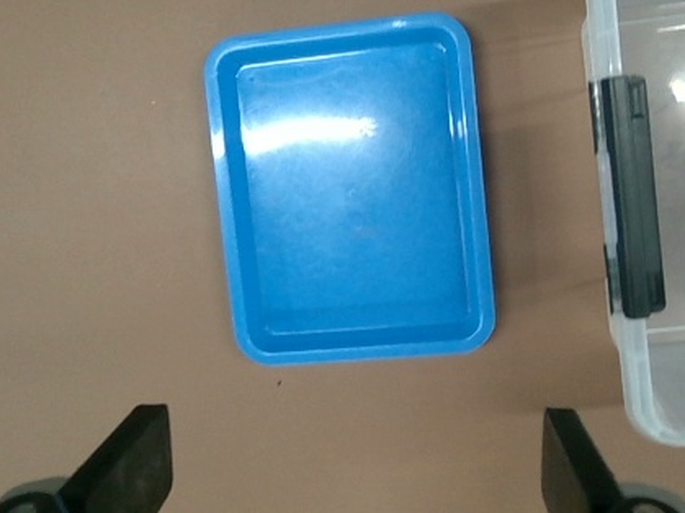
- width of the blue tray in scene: 264 millimetres
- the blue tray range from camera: 644 millimetres
